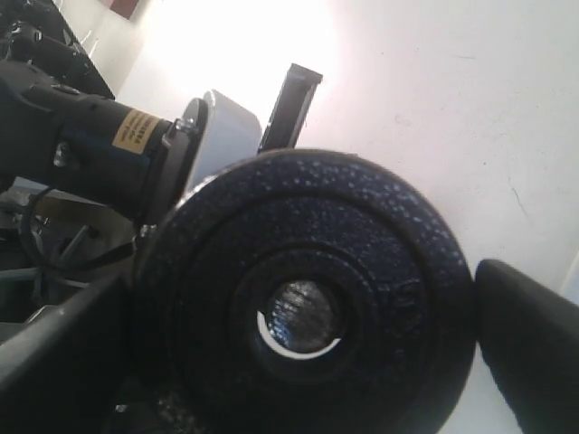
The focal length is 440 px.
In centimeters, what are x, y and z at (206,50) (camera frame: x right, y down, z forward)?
(-14.3, -25.3, 78.6)

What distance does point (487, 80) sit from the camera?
1.351ft

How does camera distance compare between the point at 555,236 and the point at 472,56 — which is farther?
the point at 472,56

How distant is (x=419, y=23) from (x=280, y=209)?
45.3cm

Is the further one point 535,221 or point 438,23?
point 438,23

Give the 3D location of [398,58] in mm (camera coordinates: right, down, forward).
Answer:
(120, -148, 489)

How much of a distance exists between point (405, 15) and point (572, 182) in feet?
0.86

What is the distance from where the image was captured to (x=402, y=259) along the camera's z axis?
0.10 meters

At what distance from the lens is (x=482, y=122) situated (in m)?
0.40

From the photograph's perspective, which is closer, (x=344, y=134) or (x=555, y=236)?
(x=555, y=236)

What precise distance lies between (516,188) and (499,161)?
0.03 meters

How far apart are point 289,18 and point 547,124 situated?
1.326 feet

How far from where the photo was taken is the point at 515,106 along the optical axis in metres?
0.39

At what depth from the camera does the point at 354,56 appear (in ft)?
1.76

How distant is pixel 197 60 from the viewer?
31.33 inches

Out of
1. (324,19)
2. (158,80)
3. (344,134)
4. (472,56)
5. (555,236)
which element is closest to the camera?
(555,236)

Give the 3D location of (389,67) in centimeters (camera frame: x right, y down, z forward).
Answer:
(11.1, -14.0, 49.3)

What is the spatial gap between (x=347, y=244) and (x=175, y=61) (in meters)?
0.83

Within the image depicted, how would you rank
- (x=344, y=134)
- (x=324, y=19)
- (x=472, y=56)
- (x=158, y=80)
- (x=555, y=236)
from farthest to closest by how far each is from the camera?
1. (x=158, y=80)
2. (x=324, y=19)
3. (x=344, y=134)
4. (x=472, y=56)
5. (x=555, y=236)

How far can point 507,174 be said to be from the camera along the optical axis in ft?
1.23

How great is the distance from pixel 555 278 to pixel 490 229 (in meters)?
0.06

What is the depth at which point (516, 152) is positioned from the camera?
376mm

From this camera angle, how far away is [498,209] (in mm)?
371
